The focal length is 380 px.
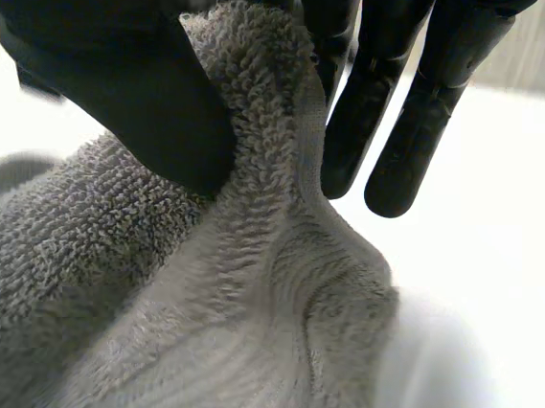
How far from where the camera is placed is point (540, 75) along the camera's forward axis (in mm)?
579

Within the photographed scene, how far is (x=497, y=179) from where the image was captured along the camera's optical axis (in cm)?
39.5

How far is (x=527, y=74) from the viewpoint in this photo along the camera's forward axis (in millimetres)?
591

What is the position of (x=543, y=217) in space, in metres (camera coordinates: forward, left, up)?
(0.332, -0.241, -0.012)

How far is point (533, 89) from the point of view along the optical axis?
0.594m

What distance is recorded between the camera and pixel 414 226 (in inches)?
13.20

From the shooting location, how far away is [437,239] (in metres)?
0.318

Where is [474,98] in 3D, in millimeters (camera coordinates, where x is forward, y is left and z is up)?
(616, -332, 174)

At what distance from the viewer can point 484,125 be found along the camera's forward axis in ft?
1.715

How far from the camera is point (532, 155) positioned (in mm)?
440

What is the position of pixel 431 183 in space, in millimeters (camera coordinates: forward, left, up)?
(393, -166, 21)

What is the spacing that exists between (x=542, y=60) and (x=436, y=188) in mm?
368

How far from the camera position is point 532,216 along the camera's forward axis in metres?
0.335

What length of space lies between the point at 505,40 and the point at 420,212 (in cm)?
42.8
